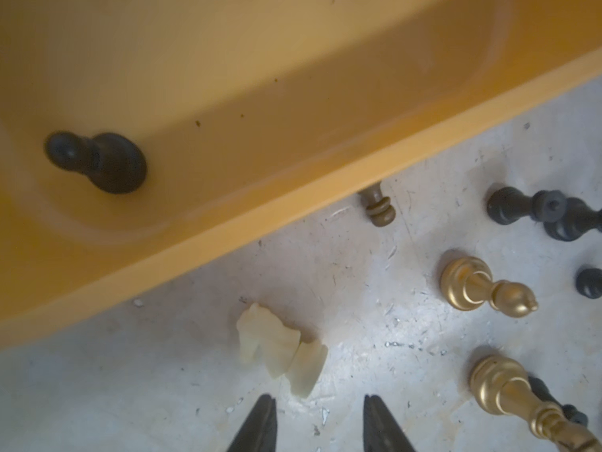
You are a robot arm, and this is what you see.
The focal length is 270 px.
### In which lateral direction, left or right, does the black pawn at x=596, y=284 sit relative to the gripper?
right

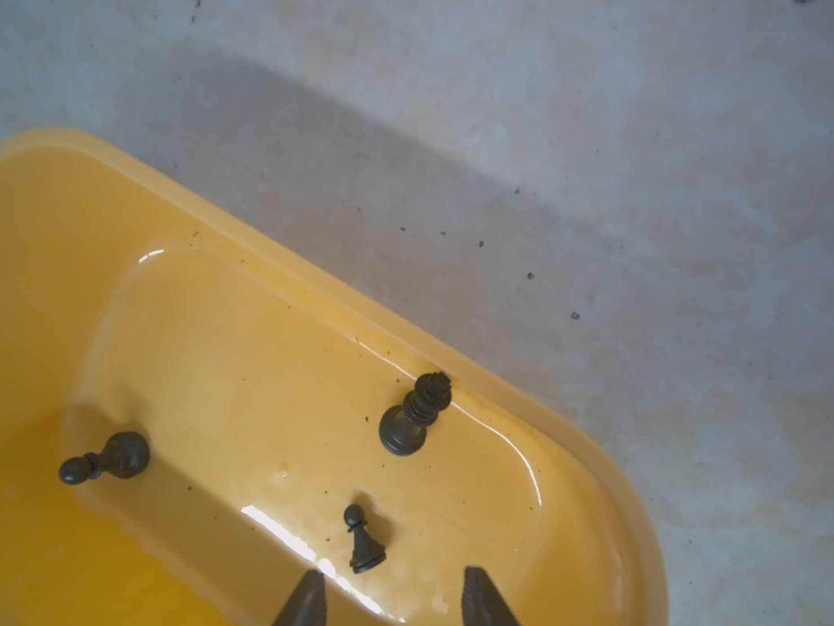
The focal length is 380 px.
### In which lateral direction, left or right, does the small black pawn at x=370, y=554 sit relative to the gripper?
left

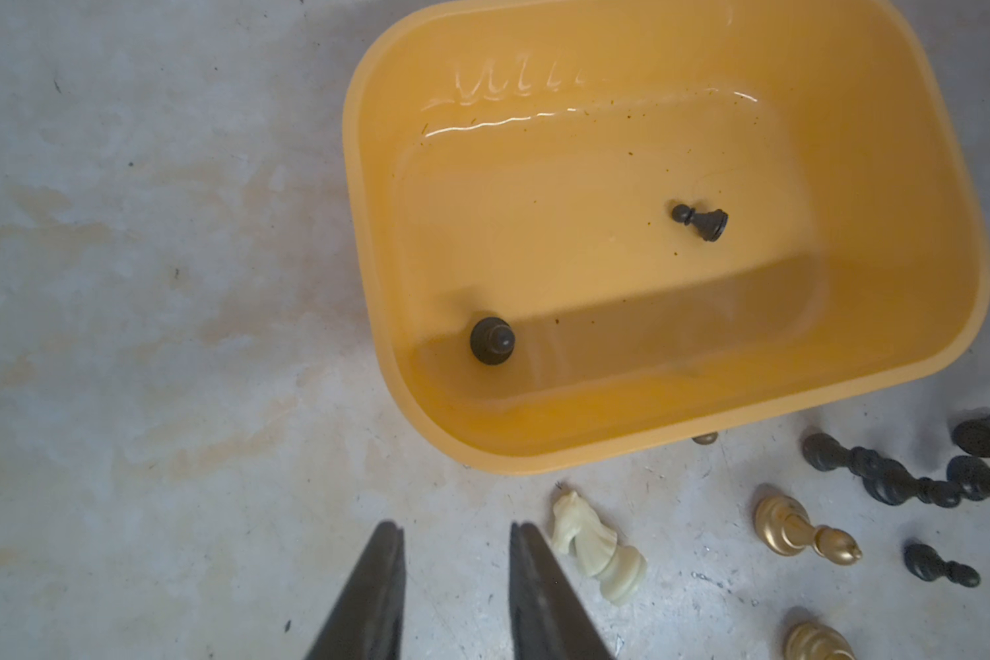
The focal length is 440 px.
### In which lateral direction, left or right, does the pawn at x=924, y=562 sit relative to the gripper?
right

